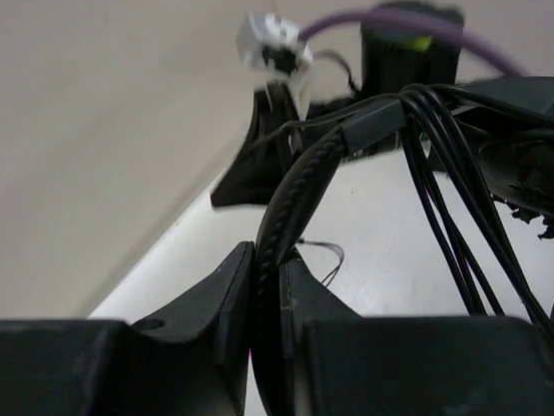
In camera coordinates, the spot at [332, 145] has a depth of 13 cm.
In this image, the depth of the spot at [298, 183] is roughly 12 cm.
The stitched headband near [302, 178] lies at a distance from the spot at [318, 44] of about 81 cm.
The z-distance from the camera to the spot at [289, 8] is 83 cm.
